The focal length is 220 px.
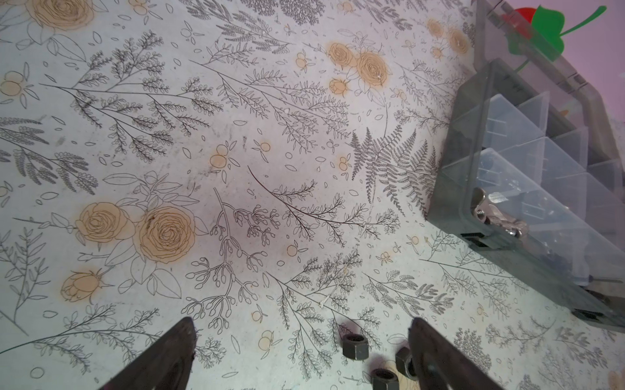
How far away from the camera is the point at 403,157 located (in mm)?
248

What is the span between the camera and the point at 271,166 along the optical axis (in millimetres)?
198

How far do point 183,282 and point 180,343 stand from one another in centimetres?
9.1

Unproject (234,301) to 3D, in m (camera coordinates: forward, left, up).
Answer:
(0.170, 0.054, -0.070)

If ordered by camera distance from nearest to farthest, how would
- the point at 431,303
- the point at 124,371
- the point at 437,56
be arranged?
the point at 124,371 < the point at 431,303 < the point at 437,56

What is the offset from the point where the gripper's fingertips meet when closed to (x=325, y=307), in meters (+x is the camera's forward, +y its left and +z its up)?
(0.097, -0.019, -0.033)

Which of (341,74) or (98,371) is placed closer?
(98,371)

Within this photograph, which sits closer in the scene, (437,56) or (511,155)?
(511,155)

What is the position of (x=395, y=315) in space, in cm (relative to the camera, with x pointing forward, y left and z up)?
(21.0, -8.8, -10.0)

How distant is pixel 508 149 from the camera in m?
0.263

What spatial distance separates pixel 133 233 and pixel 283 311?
12.5cm

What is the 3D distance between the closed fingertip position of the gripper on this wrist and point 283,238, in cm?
10.0

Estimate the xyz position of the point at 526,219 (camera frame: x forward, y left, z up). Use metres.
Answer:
(0.260, -0.265, -0.016)

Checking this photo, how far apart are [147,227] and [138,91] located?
0.103m

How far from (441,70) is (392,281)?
27.1cm

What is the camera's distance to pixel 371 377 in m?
0.192

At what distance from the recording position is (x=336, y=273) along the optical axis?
19.9 cm

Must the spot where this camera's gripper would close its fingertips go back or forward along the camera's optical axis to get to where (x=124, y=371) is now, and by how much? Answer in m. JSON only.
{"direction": "back", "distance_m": 0.028}

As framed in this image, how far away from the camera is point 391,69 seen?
0.266 m

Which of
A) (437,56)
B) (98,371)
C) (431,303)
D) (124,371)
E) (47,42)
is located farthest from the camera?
(437,56)

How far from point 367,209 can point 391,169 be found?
0.177 feet

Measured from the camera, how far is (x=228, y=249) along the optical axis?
175mm

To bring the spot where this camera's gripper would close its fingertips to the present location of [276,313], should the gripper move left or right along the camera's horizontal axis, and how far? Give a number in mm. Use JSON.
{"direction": "left", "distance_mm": 21}

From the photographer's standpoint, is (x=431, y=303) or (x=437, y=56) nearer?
(x=431, y=303)

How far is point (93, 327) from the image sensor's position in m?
0.142

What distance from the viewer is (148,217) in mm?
162

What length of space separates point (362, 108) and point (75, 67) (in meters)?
0.248
